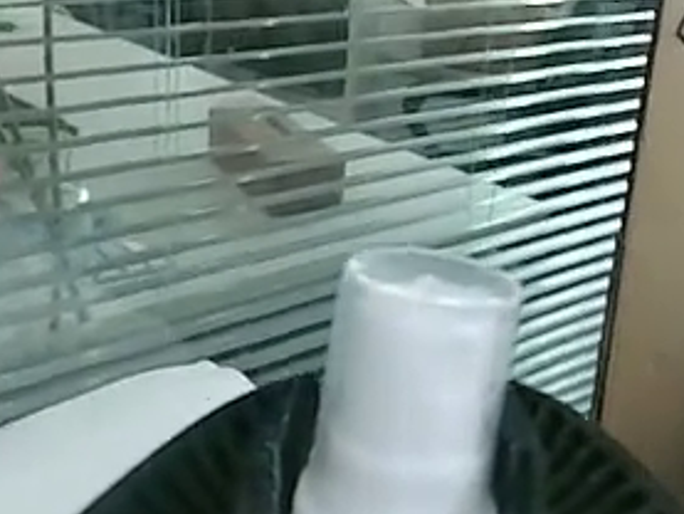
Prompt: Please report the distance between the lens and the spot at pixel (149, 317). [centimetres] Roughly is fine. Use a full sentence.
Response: The spot at pixel (149, 317) is at a depth of 78 centimeters.

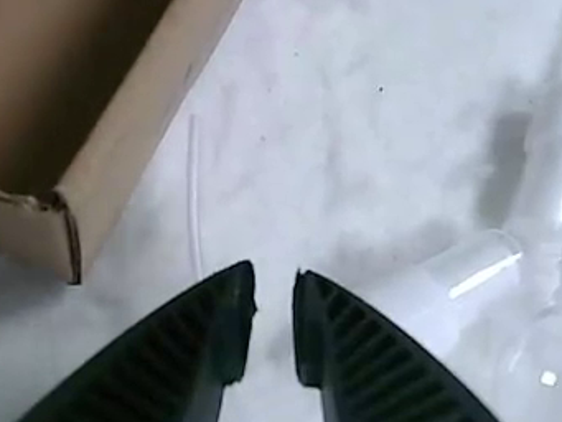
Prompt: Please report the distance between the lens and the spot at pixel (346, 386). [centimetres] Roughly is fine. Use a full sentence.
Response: The spot at pixel (346, 386) is at a depth of 11 centimeters.

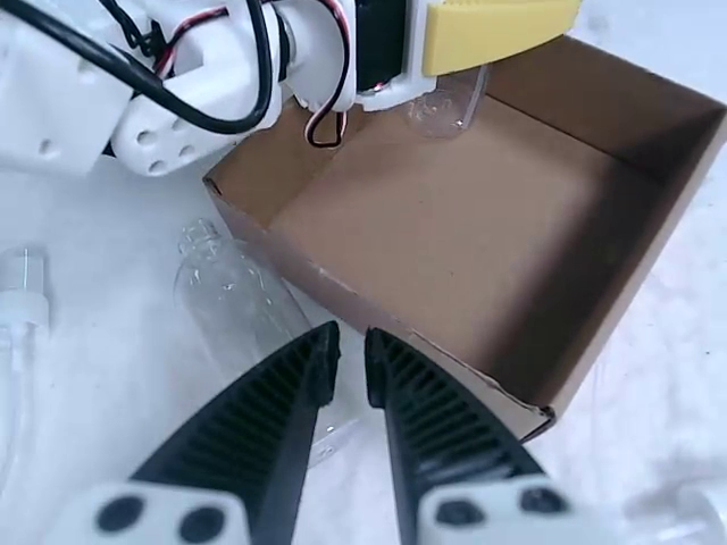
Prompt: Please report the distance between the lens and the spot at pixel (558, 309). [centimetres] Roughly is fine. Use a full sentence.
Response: The spot at pixel (558, 309) is at a depth of 24 centimeters.

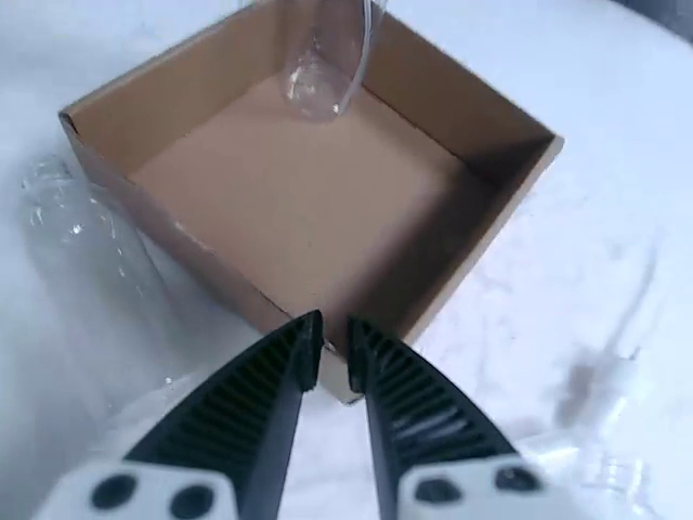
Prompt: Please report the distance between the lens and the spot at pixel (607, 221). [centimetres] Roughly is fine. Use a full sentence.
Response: The spot at pixel (607, 221) is at a depth of 31 centimeters.

